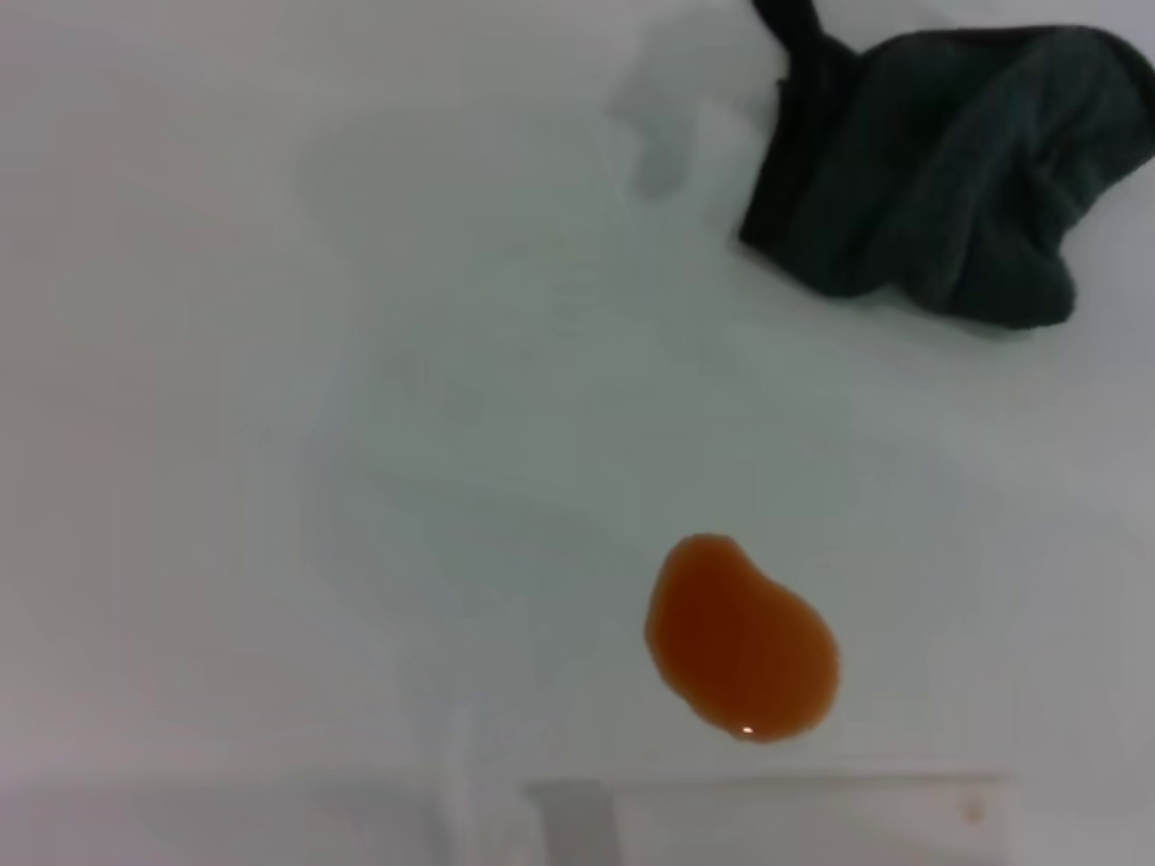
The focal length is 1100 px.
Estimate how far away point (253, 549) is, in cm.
24.3
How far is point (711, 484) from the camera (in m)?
0.268
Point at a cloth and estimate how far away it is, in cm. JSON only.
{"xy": [932, 166], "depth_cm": 28.7}
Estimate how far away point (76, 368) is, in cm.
25.6
